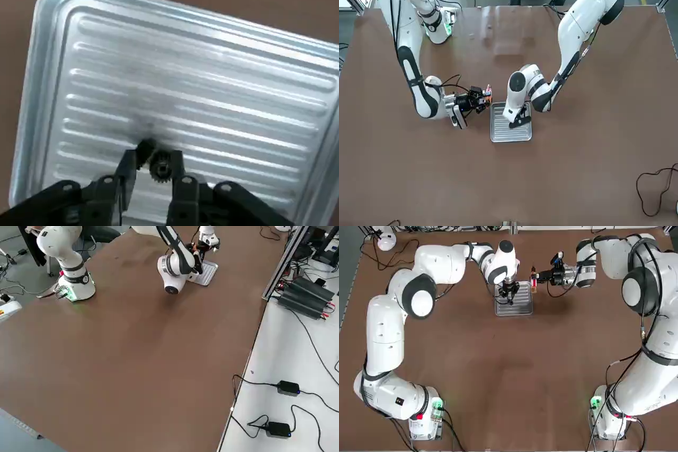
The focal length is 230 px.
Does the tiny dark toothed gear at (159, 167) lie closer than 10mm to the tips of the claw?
No
